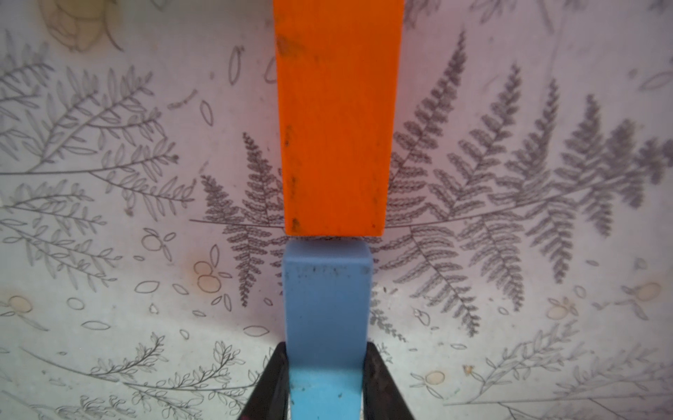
Range to the light-blue painted wooden bar at column 328, row 298?
approximately 0.075 m
How far is the orange painted wooden bar at column 335, row 127 from where the picture was taken?
approximately 0.058 m
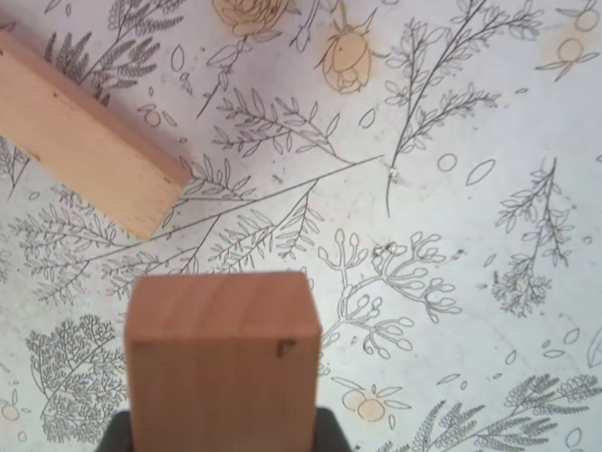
Range to point column 383, row 365?
approximately 0.215 m
How far is the tan building block at column 222, row 341 from where the picture was taken?
approximately 0.079 m
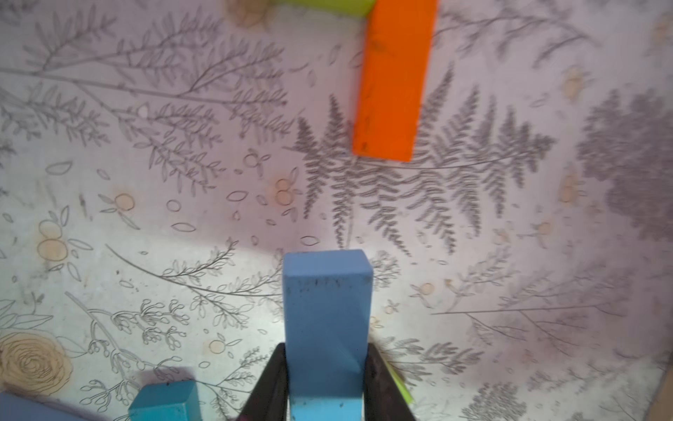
Range to the orange block at column 393, row 80?
approximately 0.107 m
How far is point column 350, row 88 from where the picture was taken?
approximately 0.117 m
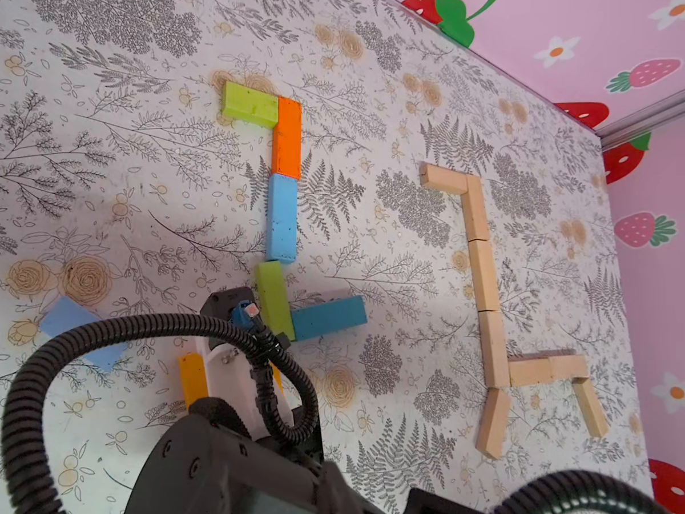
Range to point column 574, row 255?
approximately 0.698 m
How far is the coloured blocks at column 281, row 217 from where the picture was taken?
approximately 0.382 m
